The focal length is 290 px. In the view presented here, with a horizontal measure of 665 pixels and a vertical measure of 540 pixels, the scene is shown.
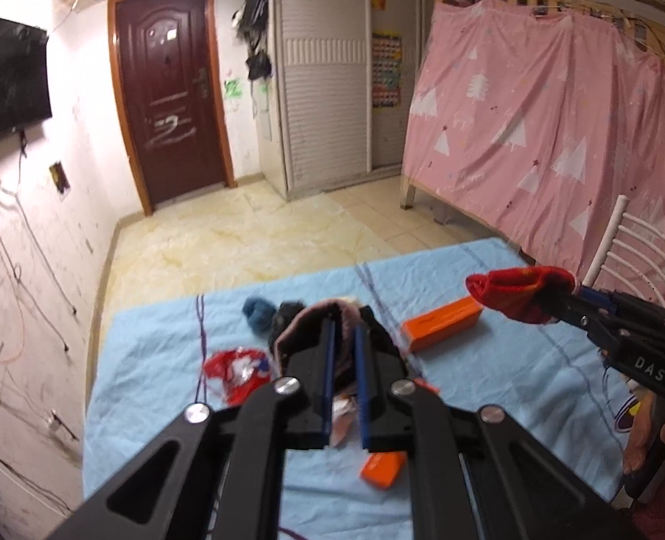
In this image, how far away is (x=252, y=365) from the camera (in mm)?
231

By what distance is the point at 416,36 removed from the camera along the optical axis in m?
1.826

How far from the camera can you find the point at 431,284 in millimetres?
343

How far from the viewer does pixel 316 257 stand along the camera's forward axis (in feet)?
5.371

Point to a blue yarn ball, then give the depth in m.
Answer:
(257, 313), 0.283 m

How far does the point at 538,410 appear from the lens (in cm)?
19.4

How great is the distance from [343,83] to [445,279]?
2027mm

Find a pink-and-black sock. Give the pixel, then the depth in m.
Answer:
(292, 336), 0.121 m

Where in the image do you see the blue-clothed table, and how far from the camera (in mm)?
(504,377), 233 mm

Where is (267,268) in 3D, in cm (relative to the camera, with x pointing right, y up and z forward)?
(-36.0, 0.9, 157.8)

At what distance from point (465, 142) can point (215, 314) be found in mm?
1582

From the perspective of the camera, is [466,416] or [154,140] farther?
[154,140]

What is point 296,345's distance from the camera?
0.122 meters

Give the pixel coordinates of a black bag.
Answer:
(288, 313)

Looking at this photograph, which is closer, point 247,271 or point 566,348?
point 566,348

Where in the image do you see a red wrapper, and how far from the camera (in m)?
(237, 371), 0.227 m

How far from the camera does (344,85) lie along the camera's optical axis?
6.006 ft

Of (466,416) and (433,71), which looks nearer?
(466,416)

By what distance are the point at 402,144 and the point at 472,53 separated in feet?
4.338

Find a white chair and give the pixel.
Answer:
(635, 249)

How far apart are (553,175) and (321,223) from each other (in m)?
1.437

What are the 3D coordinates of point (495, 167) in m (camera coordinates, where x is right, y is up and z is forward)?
(0.857, 0.539, 1.281)

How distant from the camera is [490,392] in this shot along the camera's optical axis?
0.732 feet
